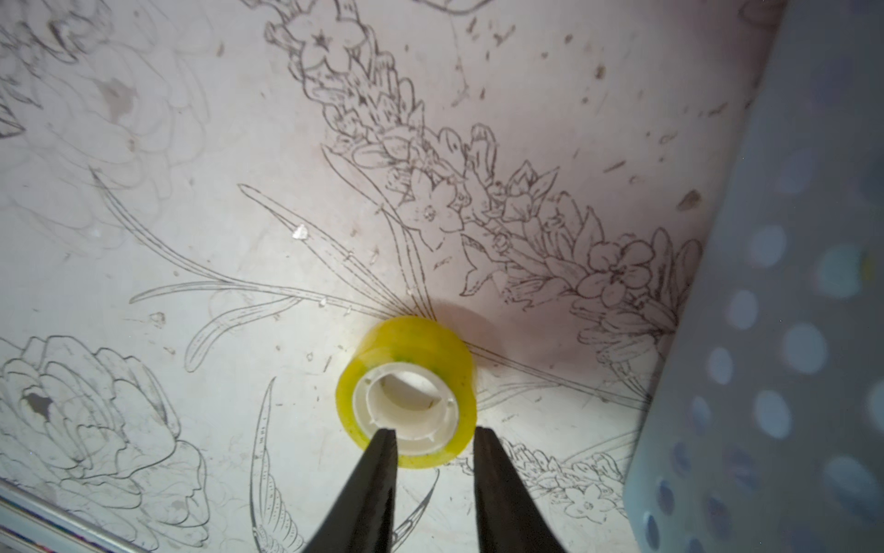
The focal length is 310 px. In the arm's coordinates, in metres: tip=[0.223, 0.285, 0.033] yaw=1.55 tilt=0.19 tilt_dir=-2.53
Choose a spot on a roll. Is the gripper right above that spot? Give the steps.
Roll: at (406, 385)
Where the gripper would land: (440, 417)
Offset right in the picture ≈ -0.015 m
Offset up in the picture ≈ 0.001 m
Picture right, in the arm's axes = (cos(yaw), sin(yaw)) = (cos(1.55), sin(1.55)) = (0.021, 1.000)
Picture up, in the arm's axes = (-sin(yaw), cos(yaw)) = (-1.000, 0.021)
Move = offset right · picture right + offset up · picture up = -0.015 · (0.021, 1.000) + 0.001 · (-1.000, 0.021) = (-0.001, -0.015) m
Goal = tip + move = (0.223, 0.285) + (-0.001, -0.015) = (0.222, 0.270) m
Distance to move = √((-0.001)² + (-0.015)²) = 0.015 m
Lined up (within 0.02 m)? 0.015 < 0.02, so yes
